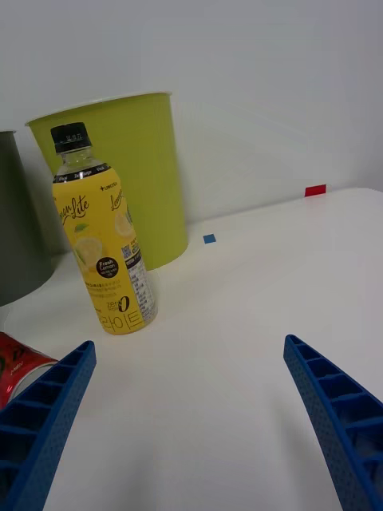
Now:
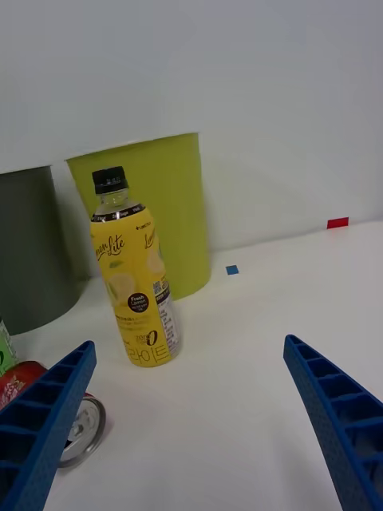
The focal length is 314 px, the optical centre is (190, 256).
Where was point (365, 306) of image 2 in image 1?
[339, 267]
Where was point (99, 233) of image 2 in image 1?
[61, 194]
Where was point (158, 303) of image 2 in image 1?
[128, 267]
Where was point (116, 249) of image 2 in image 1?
[81, 211]
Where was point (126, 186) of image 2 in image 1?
[89, 144]
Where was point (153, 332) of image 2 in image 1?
[125, 298]
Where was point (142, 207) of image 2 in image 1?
[107, 166]
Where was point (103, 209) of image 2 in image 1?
[65, 169]
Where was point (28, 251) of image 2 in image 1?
out of view
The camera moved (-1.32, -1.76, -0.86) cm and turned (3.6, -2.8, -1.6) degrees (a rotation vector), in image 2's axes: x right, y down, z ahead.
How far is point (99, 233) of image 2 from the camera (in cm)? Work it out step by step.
Match in image 1: (61, 194)
Lens distortion: small
Corrected for the turn = (61, 194) rotated by (-3.6, 2.8, 1.6) degrees = (81, 212)
Disparity in y = 212 - 233 = -21 px
Pixels from centre = 212 - 256 = -44 px
Depth = (focal length * move down - pixels from centre * move ahead) / disparity = (314 * (-1.76) - (-44) * (-0.86)) / (-21) = (-552.64 - 37.84) / (-21) = -590.48 / (-21) = 28.1 cm
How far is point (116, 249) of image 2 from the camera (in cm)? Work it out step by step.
Match in image 1: (81, 211)
Lens distortion: small
Corrected for the turn = (81, 211) rotated by (-3.6, 2.8, 1.6) degrees = (100, 229)
Disparity in y = 229 - 249 = -20 px
Pixels from centre = 229 - 256 = -27 px
Depth = (focal length * move down - pixels from centre * move ahead) / disparity = (314 * (-1.76) - (-27) * (-0.86)) / (-20) = (-552.64 - 23.22) / (-20) = -575.86 / (-20) = 28.8 cm
